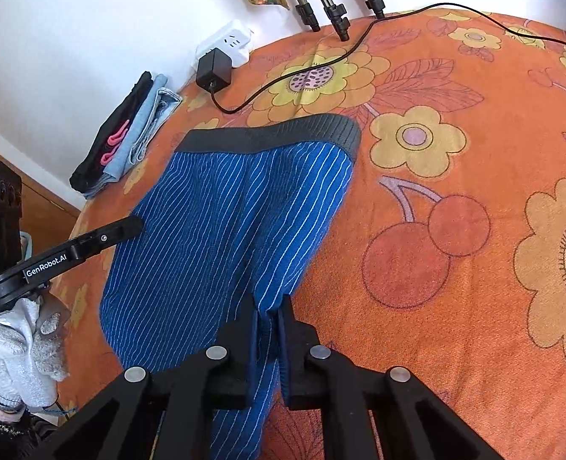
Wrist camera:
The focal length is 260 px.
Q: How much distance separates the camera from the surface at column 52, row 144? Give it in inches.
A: 33.3
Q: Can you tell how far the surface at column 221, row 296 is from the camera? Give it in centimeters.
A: 15.3
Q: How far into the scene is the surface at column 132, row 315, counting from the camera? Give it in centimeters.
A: 18.2
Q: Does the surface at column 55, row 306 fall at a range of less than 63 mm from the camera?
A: no
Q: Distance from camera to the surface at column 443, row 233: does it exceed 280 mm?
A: no
